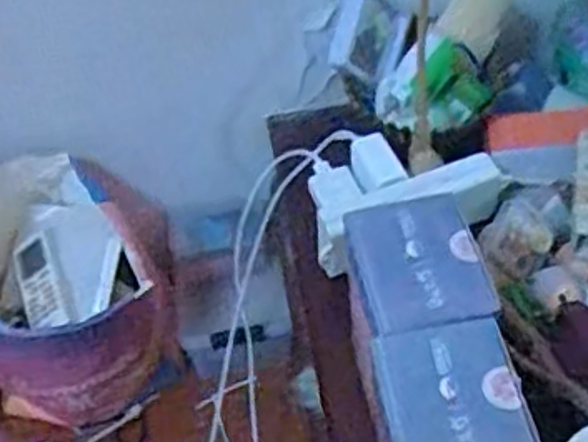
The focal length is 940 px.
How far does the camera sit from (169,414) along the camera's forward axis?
1.06 m

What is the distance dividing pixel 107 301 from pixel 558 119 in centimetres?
46.8

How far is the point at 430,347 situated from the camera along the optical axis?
1.886ft

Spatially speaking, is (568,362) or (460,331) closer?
(460,331)

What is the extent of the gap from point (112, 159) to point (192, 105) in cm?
14.3

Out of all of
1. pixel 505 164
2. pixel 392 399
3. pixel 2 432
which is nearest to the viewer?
pixel 392 399

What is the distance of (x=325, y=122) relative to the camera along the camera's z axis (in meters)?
1.04

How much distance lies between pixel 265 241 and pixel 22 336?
26.1 cm

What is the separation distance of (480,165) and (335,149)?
0.15 m

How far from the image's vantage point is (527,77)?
37.37 inches

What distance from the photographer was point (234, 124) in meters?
1.07

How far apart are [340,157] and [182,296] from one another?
0.915 ft

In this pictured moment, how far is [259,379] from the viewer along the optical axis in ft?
3.45

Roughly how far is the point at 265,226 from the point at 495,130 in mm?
266

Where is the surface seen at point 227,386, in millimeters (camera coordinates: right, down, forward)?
(-74, 183, 1058)

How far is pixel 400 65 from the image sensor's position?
87.4 cm

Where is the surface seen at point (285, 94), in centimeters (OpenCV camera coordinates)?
(-0.9, -13.8, 102.6)

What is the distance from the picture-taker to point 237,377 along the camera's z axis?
41.46 inches

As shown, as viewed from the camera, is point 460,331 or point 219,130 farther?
point 219,130

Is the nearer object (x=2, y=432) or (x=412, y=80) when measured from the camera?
(x=412, y=80)

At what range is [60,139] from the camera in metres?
1.13

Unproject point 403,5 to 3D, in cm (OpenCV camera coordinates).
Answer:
(10.9, -21.4, 93.3)

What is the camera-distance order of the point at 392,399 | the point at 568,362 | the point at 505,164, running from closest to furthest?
the point at 392,399 → the point at 568,362 → the point at 505,164
